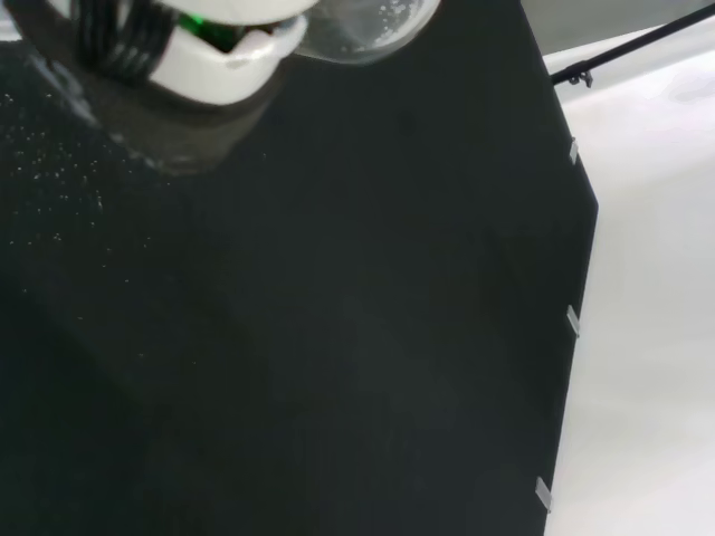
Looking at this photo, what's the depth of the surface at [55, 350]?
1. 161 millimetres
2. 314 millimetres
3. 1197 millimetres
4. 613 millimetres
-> 2
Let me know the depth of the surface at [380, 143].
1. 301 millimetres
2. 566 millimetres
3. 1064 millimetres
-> 2
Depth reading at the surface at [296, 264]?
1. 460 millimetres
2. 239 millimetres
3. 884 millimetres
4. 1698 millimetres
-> 1
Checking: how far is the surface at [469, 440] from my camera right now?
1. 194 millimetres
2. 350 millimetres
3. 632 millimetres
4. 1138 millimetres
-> 3
